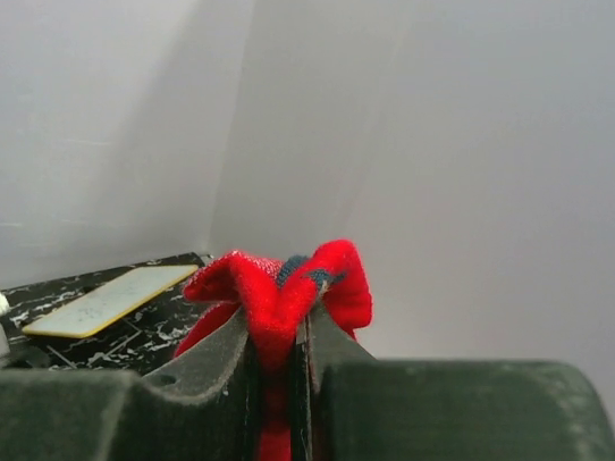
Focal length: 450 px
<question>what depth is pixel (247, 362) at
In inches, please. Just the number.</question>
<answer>3.4</answer>
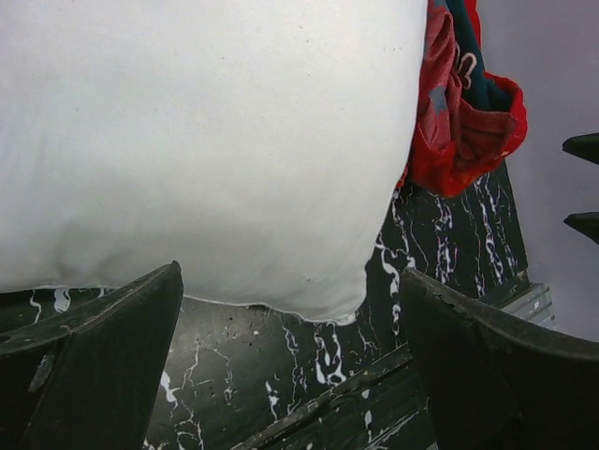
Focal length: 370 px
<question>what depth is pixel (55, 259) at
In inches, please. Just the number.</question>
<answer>7.4</answer>
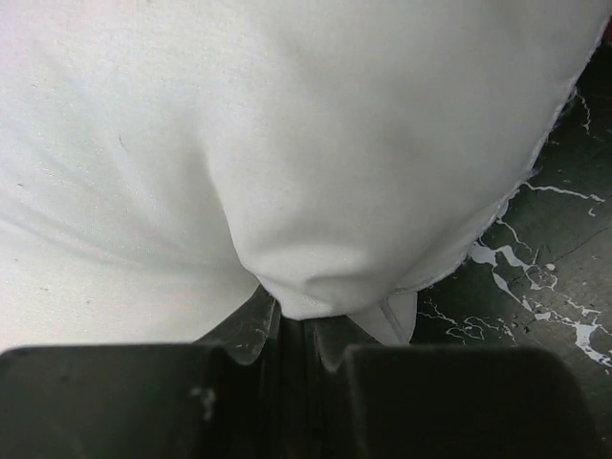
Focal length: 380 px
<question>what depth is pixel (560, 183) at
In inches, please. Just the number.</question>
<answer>8.1</answer>
